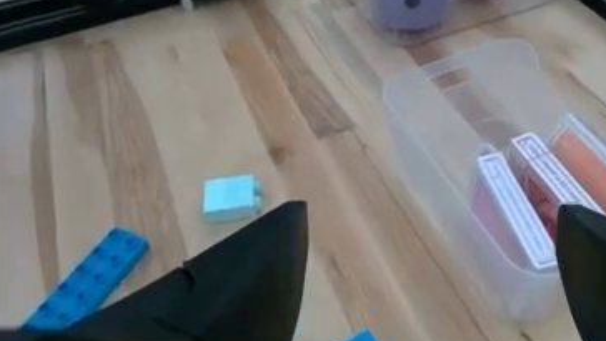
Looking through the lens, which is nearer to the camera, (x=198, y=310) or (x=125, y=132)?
(x=198, y=310)

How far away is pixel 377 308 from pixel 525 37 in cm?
35.0

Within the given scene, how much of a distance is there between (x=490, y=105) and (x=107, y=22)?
0.450m

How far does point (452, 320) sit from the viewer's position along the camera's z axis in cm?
36.5

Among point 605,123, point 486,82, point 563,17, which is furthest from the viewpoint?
point 563,17

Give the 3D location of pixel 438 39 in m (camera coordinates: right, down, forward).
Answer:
(0.148, -0.143, 0.568)

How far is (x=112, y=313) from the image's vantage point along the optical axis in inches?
2.65

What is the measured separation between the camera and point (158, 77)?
58.1 centimetres

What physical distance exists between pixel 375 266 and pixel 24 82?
1.398 feet

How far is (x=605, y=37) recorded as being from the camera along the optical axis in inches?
21.23

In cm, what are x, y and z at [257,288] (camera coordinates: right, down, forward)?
(-0.6, 1.6, 7.8)

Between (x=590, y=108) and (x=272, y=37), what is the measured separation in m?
0.341

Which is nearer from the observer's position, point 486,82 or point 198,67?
point 486,82

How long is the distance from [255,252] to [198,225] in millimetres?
374

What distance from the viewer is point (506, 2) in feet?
1.951

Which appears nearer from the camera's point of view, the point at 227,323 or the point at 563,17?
the point at 227,323

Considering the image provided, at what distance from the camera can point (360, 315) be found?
1.242 ft

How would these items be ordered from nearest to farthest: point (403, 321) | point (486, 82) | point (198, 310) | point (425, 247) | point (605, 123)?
1. point (198, 310)
2. point (403, 321)
3. point (425, 247)
4. point (605, 123)
5. point (486, 82)

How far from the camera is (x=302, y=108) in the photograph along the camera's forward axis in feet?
1.712

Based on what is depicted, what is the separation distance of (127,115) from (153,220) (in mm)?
138

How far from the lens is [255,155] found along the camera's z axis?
19.30 inches

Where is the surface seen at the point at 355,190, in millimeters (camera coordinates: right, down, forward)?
(44, 16, 450)

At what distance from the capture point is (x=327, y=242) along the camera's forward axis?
16.57 inches
